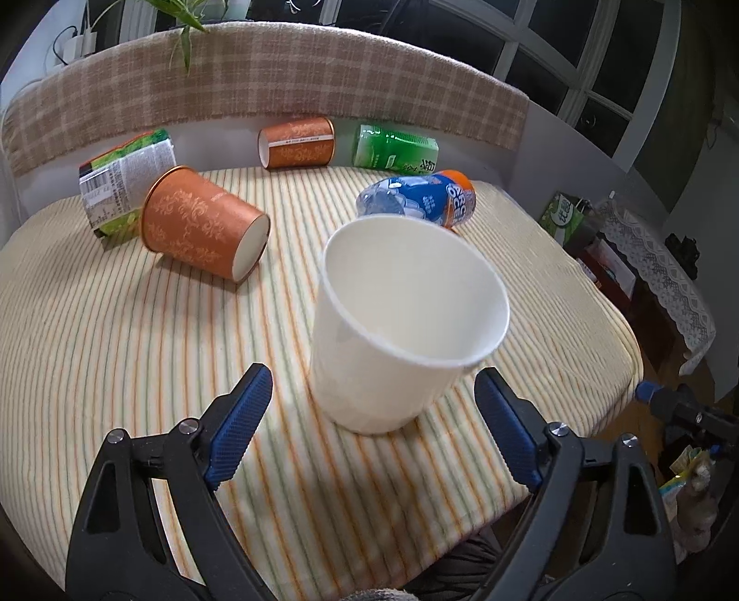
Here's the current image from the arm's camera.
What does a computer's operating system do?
It manages the hardware and lets other programs run.

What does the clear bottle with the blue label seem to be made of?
It seems to be made of plastic.

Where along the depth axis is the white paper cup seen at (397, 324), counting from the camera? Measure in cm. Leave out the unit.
15.2

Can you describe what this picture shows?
A two-fingered gripper reaches around a cup on a striped cloth surface, with more cups and drink containers lying further back.

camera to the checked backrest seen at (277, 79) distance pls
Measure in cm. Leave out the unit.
26.4

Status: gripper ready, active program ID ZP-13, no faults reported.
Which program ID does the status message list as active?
ZP-13

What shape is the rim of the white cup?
The rim is round.

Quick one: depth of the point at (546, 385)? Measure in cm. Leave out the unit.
19.4

